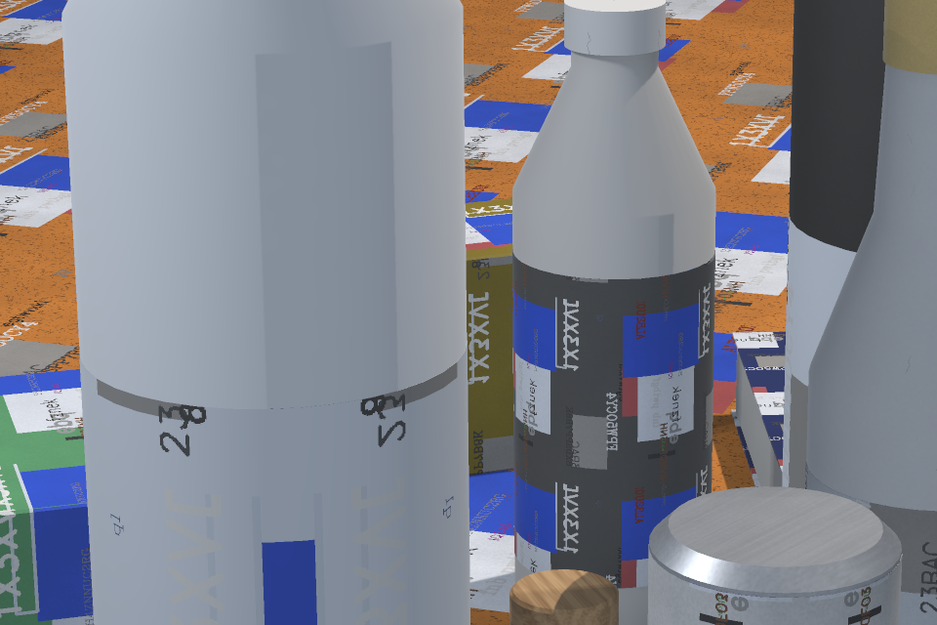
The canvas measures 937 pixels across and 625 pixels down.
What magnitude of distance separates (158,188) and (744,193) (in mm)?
771

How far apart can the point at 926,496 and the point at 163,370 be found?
0.179 metres

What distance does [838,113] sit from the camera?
723mm

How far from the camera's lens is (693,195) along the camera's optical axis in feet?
2.809

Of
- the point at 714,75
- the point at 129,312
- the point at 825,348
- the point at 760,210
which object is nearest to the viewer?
the point at 129,312

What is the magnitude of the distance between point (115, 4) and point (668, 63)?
1.022 m

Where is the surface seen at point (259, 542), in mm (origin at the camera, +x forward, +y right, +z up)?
(632, -45, -50)

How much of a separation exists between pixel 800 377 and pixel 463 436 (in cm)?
13.0

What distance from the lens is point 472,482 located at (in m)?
1.008

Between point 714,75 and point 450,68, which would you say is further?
point 714,75

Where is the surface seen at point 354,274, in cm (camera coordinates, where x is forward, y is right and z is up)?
(61.9, -2.4, 0.8)

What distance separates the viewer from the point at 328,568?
63.6 centimetres

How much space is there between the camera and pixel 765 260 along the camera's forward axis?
1.257 meters

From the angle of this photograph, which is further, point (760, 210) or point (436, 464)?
point (760, 210)

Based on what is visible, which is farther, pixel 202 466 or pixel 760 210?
pixel 760 210

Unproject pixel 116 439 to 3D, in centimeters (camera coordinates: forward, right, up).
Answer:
(64.0, -7.7, -2.8)

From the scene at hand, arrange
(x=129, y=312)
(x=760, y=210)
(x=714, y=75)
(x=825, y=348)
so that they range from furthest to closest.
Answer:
(x=714, y=75), (x=760, y=210), (x=825, y=348), (x=129, y=312)

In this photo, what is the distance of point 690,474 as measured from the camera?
2.890ft

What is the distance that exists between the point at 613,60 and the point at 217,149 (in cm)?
26.5

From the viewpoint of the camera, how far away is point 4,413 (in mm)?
867

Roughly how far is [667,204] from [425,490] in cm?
22.6

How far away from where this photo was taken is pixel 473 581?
92.6cm

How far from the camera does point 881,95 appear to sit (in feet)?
2.336
